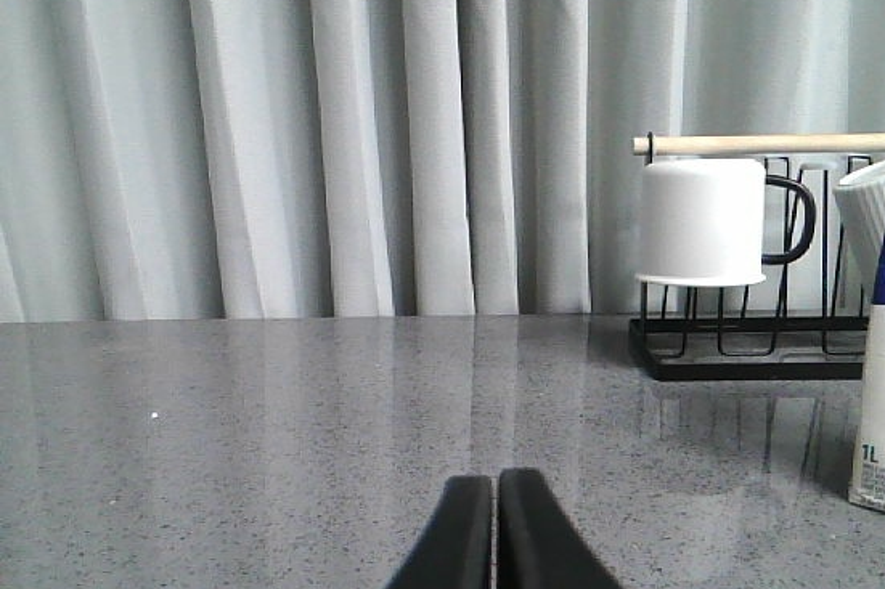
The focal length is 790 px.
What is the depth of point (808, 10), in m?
0.718
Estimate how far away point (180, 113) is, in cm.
74.8
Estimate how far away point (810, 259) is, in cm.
70.5
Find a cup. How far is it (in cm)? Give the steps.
Location: (701, 215)
Edge pixels: (725, 159), (725, 284)
Span in the image = 284 - 159 = 125 px
Physical span: about 8.7 cm
Distance from the camera = focal length * physical span / span in the image = 790 * 8.7 / 125 = 55.0 cm
